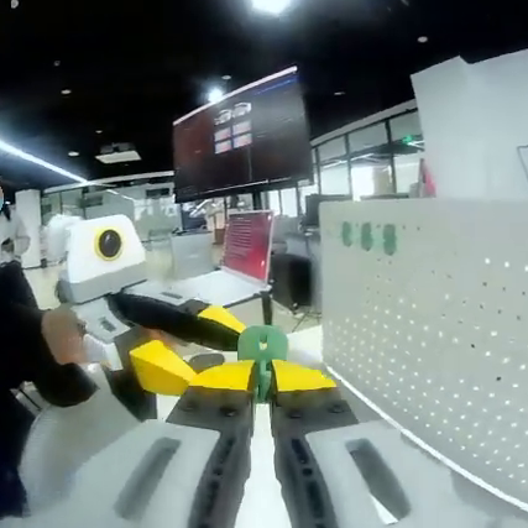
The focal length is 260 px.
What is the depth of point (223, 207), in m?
4.80
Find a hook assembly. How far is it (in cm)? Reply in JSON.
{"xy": [264, 349], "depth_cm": 12.4}
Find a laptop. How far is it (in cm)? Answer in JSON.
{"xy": [249, 244], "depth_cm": 91.5}
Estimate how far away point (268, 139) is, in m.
0.71
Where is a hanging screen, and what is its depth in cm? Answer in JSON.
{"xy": [236, 132], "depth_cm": 77.7}
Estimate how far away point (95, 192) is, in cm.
490.2
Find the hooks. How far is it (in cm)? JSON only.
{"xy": [366, 235], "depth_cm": 38.3}
